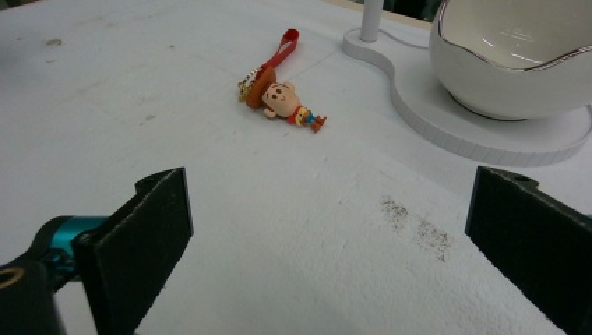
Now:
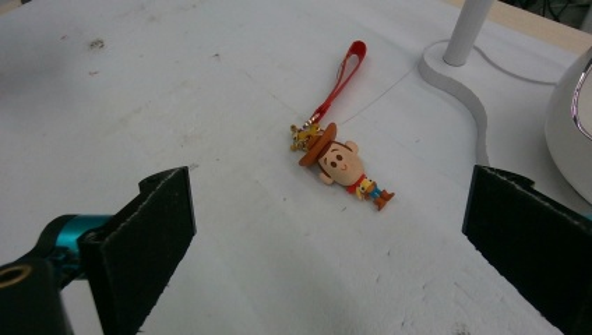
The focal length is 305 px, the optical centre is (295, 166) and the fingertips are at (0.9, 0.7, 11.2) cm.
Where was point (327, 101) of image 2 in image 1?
[267, 62]
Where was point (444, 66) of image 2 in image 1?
[361, 42]
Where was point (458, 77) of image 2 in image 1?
[372, 47]
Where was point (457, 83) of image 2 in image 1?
[372, 51]
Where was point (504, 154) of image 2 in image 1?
[412, 92]
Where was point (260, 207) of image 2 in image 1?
[213, 138]
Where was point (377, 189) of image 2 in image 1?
[312, 116]
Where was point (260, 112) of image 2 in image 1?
[211, 79]
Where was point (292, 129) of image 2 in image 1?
[239, 85]
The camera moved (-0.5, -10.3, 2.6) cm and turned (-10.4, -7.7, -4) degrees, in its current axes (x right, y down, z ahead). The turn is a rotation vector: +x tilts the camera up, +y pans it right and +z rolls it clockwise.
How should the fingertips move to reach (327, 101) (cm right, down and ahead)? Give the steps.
In image 1: (267, 62)
Lens distortion: small
With the camera's turn undone = (267, 62) rotated by (10.4, 7.7, 4) degrees = (318, -5)
Shift in y = -5 - 101 = -106 px
Pixels from centre = -5 - 166 = -171 px
Depth = (focal length * move down - pixels from centre * move ahead) / shift = (305 * (-10.3) - (-171) * 2.6) / (-106) = (-3141.5 - (-444.6)) / (-106) = -2696.9 / (-106) = 25.4 cm
Right of the camera = (x - centre x) * depth / focal length = (327 - 295) * 25.4 / 305 = 2.7 cm
Down from the camera = (y - centre y) * depth / focal length = (101 - 166) * 25.4 / 305 = -5.4 cm
From the fingertips = (right, down, depth) - fingertips = (2.7, -5.4, 25.4) - (0.9, 0.7, 11.2) = (1.8, -6.1, 14.2) cm
Between the fingers? no
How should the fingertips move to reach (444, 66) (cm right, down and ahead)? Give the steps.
In image 1: (361, 42)
Lens distortion: small
With the camera's turn undone = (361, 42) rotated by (10.4, 7.7, 4) degrees = (427, -29)
Shift in y = -29 - 66 = -95 px
Pixels from centre = -29 - 166 = -195 px
Depth = (focal length * move down - pixels from centre * move ahead) / shift = (305 * (-10.3) - (-195) * 2.6) / (-95) = (-3141.5 - (-507)) / (-95) = -2634.5 / (-95) = 27.7 cm
Right of the camera: about 13.7 cm
Down from the camera: about -9.2 cm
From the fingertips = (right, down, depth) - fingertips = (13.7, -9.2, 27.7) - (0.9, 0.7, 11.2) = (12.8, -9.9, 16.5) cm
Between the fingers? no
